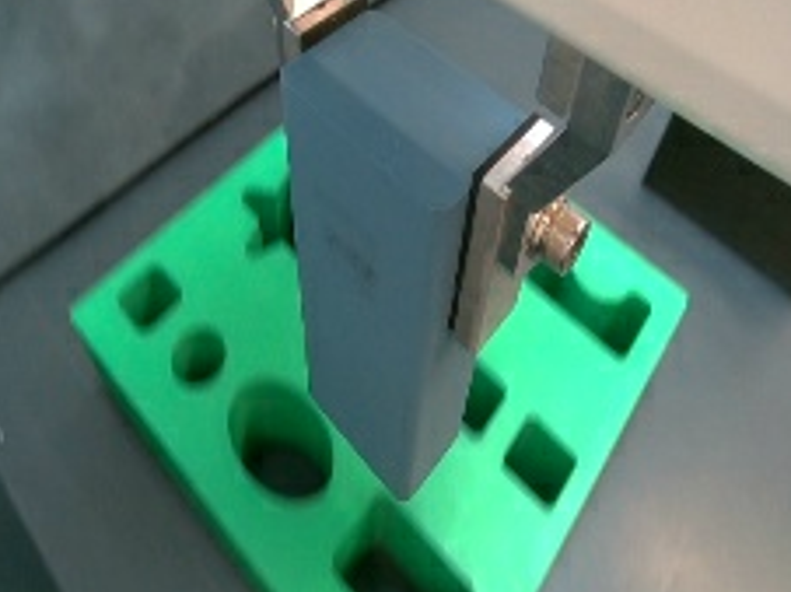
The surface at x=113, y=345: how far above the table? 0.049 meters
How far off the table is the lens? 0.270 meters
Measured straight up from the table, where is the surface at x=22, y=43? 0.068 meters
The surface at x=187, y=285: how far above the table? 0.049 meters
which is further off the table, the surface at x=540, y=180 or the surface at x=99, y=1 the surface at x=540, y=180
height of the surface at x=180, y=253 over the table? 0.049 meters
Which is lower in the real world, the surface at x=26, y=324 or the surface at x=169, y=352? the surface at x=26, y=324
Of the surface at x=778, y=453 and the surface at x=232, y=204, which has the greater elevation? the surface at x=232, y=204
